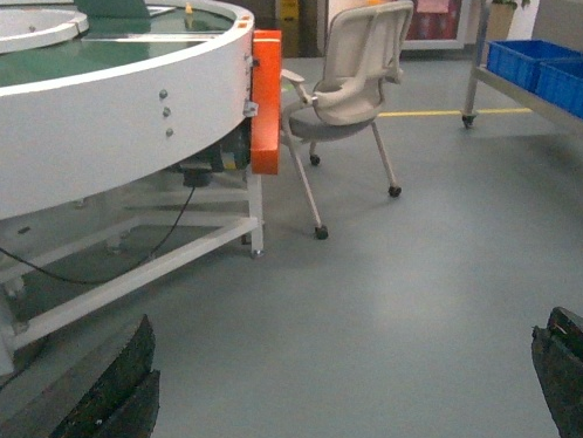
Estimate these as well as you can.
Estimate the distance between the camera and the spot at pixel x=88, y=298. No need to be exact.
1.4 metres

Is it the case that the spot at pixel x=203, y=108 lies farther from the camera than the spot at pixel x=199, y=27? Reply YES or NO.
NO

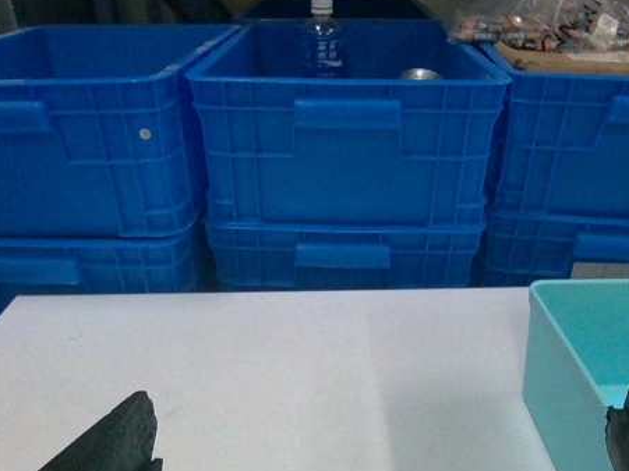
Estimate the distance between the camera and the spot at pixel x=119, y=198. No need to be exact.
0.6 metres

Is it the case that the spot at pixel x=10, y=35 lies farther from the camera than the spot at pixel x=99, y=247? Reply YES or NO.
YES

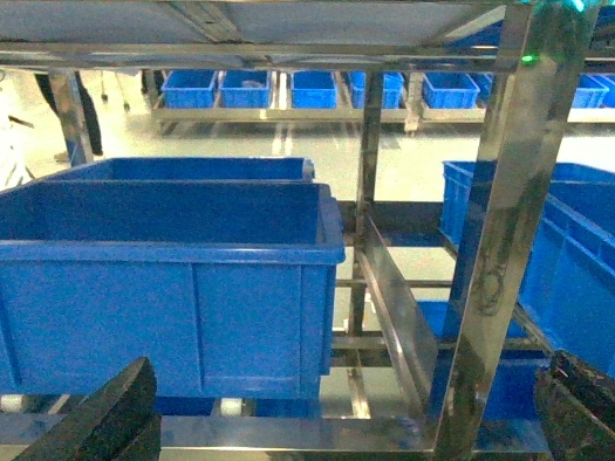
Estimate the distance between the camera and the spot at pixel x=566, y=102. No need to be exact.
0.3 metres

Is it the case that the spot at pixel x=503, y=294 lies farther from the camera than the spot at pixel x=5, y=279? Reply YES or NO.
NO

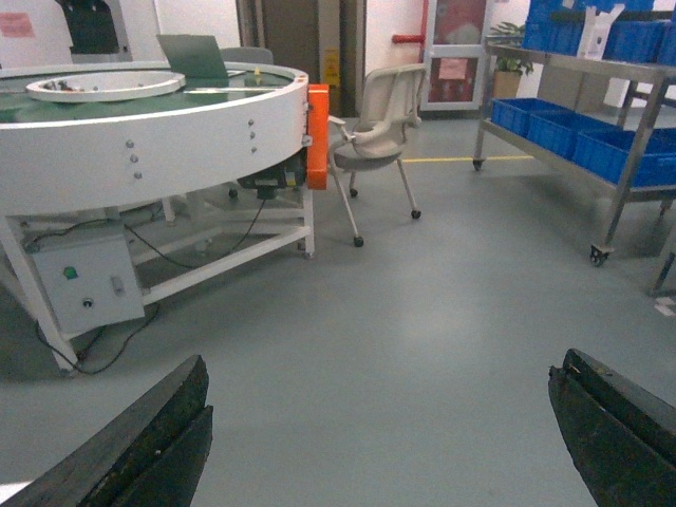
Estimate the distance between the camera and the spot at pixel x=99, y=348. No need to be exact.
1.6 metres

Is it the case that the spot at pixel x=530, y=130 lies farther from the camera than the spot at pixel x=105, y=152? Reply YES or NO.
YES

